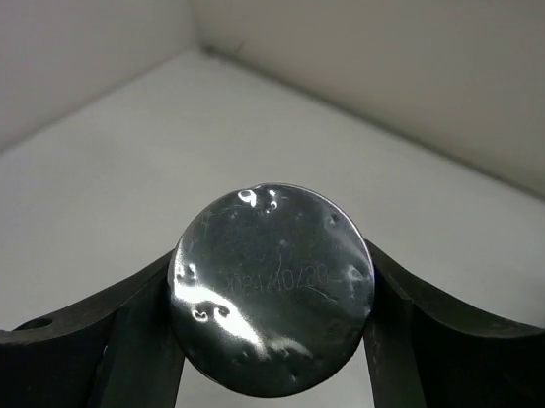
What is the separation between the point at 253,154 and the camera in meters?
0.593

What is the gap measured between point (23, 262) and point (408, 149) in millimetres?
545

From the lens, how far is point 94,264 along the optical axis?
0.483 m

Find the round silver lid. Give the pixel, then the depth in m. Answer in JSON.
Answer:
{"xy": [272, 256], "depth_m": 0.106}

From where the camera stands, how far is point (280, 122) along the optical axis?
0.640 meters

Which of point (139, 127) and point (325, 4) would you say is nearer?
point (325, 4)

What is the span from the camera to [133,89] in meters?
0.724

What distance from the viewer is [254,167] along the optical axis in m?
0.576

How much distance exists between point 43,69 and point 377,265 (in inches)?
27.17

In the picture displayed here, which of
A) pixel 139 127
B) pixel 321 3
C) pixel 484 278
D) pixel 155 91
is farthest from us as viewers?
pixel 155 91

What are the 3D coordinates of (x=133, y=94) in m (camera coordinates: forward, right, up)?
(0.715, -0.251, 0.200)

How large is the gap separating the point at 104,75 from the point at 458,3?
587mm

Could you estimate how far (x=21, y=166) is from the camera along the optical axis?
605mm

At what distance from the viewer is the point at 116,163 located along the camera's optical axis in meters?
0.597

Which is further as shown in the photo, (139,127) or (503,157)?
(139,127)

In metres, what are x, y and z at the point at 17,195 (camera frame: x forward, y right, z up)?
(0.564, -0.361, 0.012)

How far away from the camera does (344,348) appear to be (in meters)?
0.099

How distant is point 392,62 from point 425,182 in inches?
7.15
